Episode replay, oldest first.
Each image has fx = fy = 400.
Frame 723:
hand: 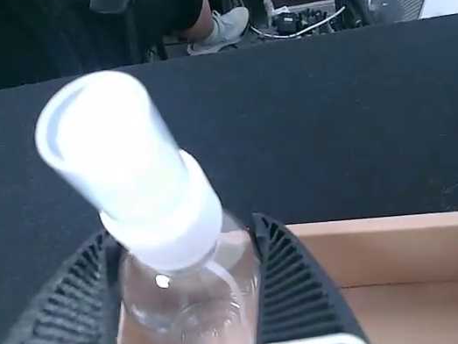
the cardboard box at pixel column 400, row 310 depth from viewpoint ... 0.18 meters
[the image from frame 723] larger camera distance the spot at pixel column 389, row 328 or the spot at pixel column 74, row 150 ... the spot at pixel column 389, row 328
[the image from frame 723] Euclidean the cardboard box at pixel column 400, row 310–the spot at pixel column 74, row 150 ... 0.17 meters
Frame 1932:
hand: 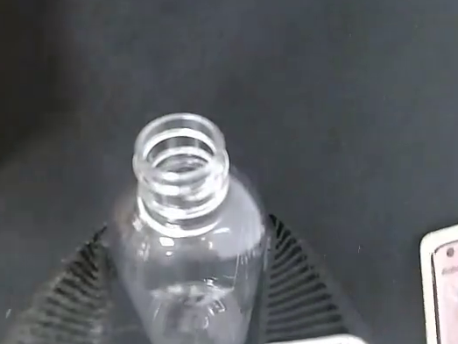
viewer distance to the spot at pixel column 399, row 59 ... 0.19 meters
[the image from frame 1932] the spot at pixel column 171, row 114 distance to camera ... 0.16 meters
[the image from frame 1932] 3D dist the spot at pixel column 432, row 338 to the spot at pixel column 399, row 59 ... 0.14 meters
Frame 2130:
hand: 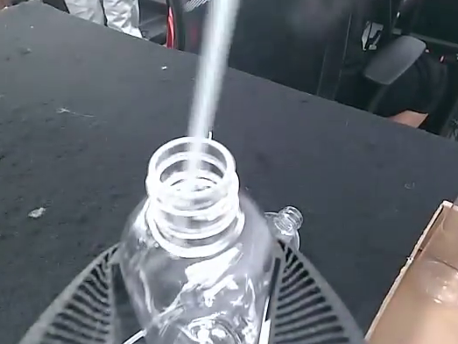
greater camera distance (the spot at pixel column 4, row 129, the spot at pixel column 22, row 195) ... the spot at pixel column 4, row 129
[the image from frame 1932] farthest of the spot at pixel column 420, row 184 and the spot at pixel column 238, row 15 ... the spot at pixel column 420, row 184
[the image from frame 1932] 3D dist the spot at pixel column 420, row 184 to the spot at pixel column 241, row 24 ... 0.12 meters
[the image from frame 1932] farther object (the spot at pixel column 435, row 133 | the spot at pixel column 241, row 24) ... the spot at pixel column 435, row 133
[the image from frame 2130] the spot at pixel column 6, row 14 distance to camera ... 0.63 meters
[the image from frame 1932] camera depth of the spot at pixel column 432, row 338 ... 0.21 meters
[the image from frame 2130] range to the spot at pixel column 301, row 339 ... 0.09 meters
